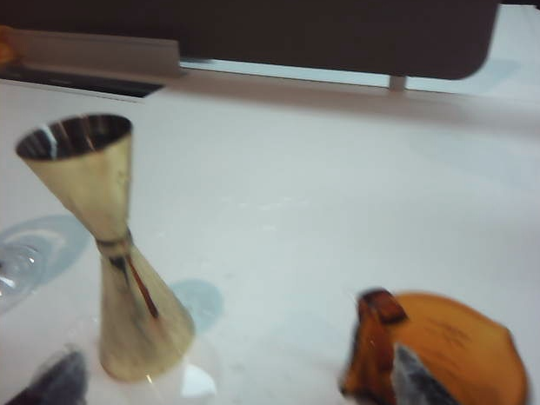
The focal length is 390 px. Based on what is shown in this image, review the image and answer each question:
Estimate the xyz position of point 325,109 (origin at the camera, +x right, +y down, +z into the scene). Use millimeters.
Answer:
(68, -113, 480)

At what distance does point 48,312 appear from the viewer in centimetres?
24.4

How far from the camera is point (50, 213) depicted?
33.0 centimetres

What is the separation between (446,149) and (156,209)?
0.911 feet

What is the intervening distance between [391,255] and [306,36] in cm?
35.5

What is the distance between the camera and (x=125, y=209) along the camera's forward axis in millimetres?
171

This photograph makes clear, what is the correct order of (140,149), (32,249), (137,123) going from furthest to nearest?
(137,123), (140,149), (32,249)

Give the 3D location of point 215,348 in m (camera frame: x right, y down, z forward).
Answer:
(-0.030, 0.080, 0.217)

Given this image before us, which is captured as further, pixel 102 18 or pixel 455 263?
pixel 102 18

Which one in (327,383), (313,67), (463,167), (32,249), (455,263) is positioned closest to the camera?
(327,383)

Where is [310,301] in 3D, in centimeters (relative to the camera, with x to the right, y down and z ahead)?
(2.4, 6.0, 24.0)

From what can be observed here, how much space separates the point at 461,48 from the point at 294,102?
7.92 inches

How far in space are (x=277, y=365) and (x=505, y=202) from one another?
0.225m

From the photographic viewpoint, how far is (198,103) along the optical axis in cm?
51.7

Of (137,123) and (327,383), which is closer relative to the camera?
(327,383)

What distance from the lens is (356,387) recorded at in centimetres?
13.5

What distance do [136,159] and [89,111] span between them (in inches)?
6.48

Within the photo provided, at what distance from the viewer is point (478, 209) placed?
30.5 cm

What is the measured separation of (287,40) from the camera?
0.529m

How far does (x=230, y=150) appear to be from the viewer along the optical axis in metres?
0.406

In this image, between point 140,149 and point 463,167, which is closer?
point 463,167

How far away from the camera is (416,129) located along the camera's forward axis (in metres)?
0.424

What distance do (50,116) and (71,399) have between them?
508mm
